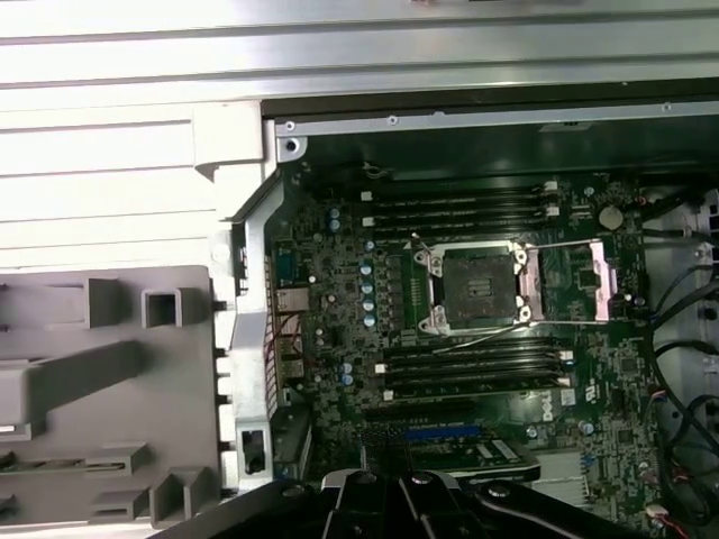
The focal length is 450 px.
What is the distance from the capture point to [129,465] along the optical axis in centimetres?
34.5

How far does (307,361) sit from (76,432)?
20.4cm

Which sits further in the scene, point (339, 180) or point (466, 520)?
point (339, 180)

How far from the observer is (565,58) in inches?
15.38

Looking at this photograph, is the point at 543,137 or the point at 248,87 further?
the point at 248,87

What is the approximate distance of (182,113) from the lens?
384 mm

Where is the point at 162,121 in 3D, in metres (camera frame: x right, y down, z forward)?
(-0.169, -0.132, 0.383)

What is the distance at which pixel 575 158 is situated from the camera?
0.33m

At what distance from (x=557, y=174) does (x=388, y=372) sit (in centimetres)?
21.5

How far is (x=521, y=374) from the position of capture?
0.36 meters

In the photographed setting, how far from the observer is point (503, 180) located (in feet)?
1.21

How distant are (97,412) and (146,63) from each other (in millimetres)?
302

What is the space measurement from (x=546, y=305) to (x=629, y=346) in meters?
0.08

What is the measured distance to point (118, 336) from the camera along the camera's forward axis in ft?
1.22

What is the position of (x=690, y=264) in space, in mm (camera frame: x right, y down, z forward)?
(290, -8, 384)

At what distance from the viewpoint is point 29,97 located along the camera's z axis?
1.253ft
